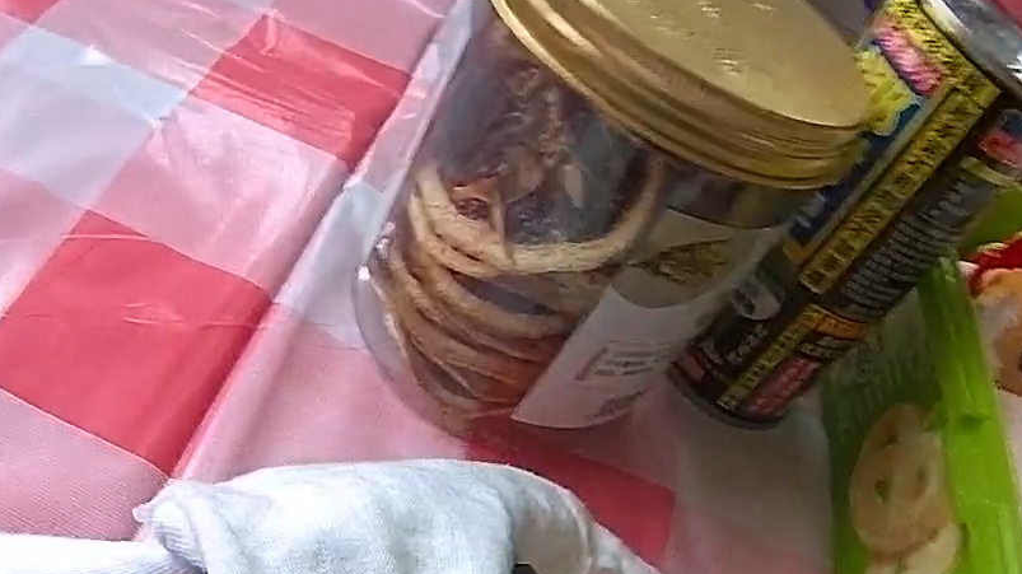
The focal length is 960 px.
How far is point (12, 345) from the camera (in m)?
0.195
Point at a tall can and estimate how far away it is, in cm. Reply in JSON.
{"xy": [965, 97], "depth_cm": 16.7}
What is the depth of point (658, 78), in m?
0.146
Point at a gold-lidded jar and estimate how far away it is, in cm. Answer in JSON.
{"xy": [640, 108], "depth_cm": 15.0}
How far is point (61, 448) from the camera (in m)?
0.185
